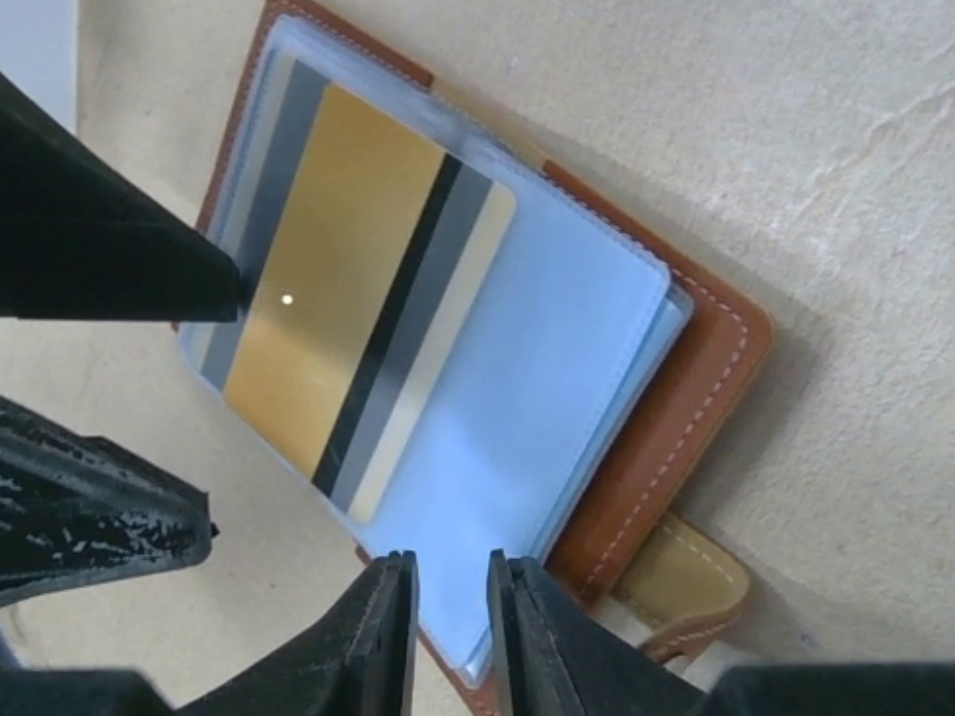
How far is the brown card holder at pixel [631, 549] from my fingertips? The brown card holder is located 32 mm from the end effector's fingertips.
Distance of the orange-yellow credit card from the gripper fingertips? Measured at the fingertips, my distance to the orange-yellow credit card is 73 mm.
